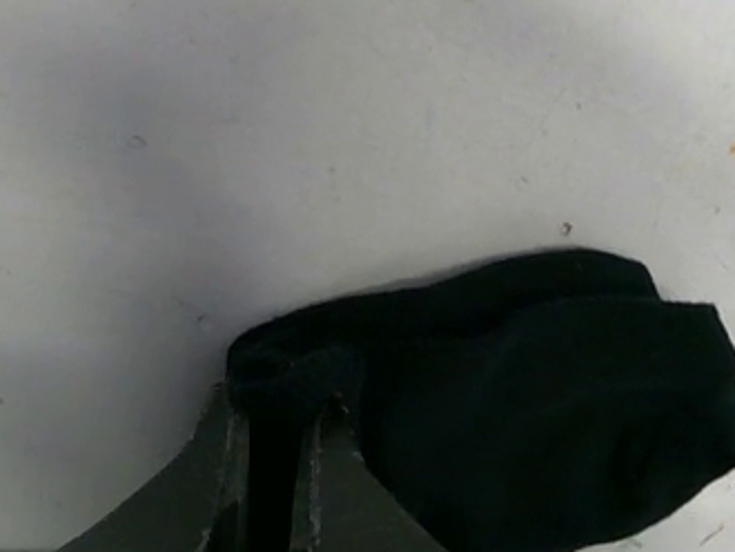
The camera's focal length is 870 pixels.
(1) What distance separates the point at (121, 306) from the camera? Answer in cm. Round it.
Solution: Estimated at 14 cm.
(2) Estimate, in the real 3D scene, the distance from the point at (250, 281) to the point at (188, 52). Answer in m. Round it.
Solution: Straight line: 0.04 m.
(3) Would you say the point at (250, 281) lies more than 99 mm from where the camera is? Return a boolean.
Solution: True
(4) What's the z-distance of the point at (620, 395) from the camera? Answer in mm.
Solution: Maybe 184 mm.
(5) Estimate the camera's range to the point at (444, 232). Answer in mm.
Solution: 164 mm from the camera.
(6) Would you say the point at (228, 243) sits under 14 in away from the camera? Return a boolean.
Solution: True
